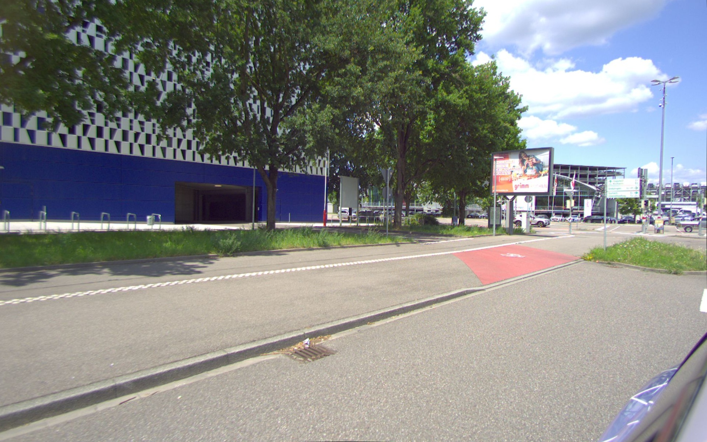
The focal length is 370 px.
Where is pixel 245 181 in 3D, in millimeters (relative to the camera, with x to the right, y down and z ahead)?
(-8852, -2868, 31174)

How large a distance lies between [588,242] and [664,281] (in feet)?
34.5

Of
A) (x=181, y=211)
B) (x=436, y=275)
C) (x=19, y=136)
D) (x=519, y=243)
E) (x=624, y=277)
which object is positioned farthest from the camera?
(x=181, y=211)

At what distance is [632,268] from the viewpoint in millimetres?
11111

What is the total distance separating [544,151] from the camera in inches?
876

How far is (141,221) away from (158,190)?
240cm

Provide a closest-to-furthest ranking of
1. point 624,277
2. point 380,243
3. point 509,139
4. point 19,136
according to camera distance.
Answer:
point 624,277, point 380,243, point 19,136, point 509,139

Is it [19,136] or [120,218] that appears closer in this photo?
[19,136]

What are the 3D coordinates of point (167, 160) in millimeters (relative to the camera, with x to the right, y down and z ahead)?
(-13083, -3952, 26378)

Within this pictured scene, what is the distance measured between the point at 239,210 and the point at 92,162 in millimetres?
26577

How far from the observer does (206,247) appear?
10.2 meters

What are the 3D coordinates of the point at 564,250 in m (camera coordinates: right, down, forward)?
(9.07, 1.35, 15.35)

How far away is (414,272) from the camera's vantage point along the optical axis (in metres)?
9.06

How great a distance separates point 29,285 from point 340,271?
5.61 m

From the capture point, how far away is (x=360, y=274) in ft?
26.9

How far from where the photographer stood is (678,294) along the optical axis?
724 cm

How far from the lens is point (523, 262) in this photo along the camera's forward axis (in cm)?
1148

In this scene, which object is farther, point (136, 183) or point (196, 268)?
point (136, 183)

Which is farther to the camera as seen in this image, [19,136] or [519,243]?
[19,136]

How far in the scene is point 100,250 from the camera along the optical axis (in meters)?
8.59

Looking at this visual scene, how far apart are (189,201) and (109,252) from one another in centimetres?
2972

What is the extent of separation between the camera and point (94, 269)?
7599mm

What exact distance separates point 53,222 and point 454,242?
2234cm
